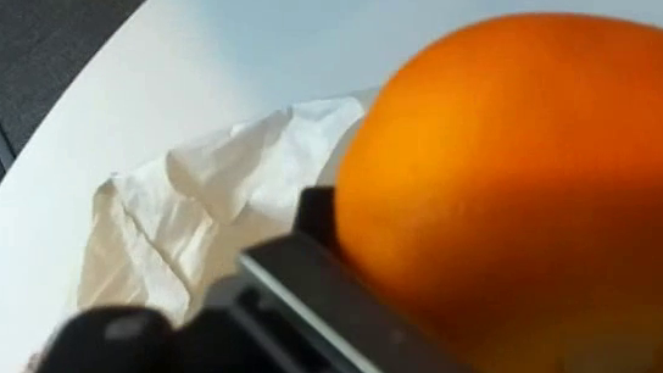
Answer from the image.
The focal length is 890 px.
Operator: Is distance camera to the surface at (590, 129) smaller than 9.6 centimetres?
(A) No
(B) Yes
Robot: (A) No
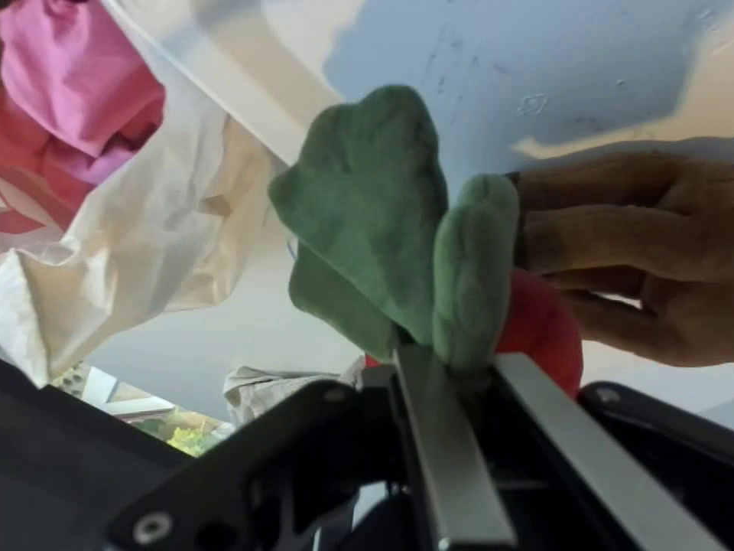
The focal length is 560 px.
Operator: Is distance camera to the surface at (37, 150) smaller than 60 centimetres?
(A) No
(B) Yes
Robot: (B) Yes
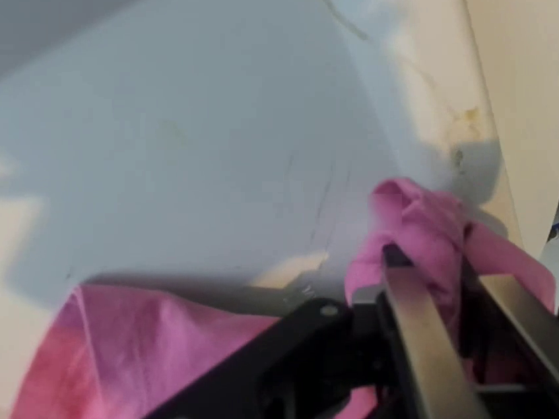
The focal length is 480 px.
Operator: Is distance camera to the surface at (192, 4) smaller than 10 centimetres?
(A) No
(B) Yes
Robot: (A) No
